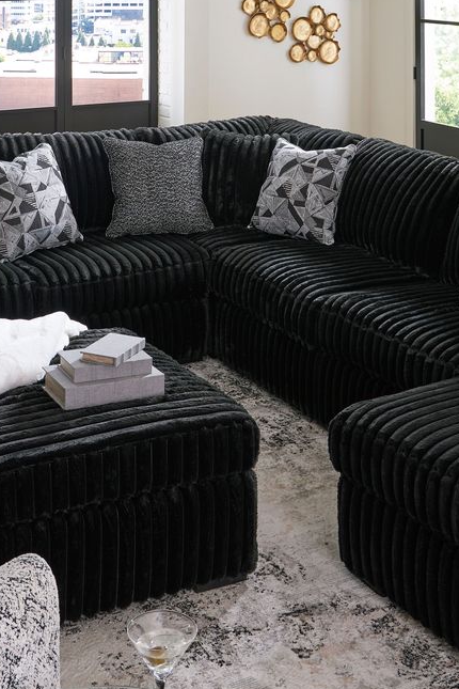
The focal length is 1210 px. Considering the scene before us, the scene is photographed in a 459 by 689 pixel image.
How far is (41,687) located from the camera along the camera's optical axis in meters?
1.68

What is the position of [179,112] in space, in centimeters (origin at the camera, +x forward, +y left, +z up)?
(689, 28, 132)

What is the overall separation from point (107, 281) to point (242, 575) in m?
1.74

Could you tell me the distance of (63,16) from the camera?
672 centimetres

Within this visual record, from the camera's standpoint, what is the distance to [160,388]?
10.6ft

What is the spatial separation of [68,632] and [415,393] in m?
1.09

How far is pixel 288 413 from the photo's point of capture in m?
4.43

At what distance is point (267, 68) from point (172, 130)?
1.85 m

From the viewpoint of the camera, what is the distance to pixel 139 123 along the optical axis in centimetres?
709

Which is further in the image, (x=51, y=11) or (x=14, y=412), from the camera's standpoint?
(x=51, y=11)

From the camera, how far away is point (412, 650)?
2.89 meters

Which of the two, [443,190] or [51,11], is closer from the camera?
[443,190]

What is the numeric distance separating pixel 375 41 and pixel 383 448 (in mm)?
4910

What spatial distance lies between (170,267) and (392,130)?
2.99 meters

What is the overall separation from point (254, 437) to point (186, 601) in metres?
0.45

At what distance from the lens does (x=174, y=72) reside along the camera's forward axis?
6887 millimetres

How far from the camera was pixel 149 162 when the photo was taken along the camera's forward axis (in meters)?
5.14

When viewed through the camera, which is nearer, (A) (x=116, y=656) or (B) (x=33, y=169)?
(A) (x=116, y=656)

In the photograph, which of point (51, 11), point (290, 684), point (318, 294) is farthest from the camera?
point (51, 11)

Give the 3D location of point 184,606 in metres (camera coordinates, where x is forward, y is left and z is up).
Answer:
(3.08, 0.12, -0.66)

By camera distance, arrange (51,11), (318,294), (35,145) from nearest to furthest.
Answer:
(318,294) → (35,145) → (51,11)

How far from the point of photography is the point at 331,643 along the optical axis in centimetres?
293

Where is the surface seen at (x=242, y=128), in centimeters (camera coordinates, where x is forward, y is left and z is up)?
(568, -6, 101)
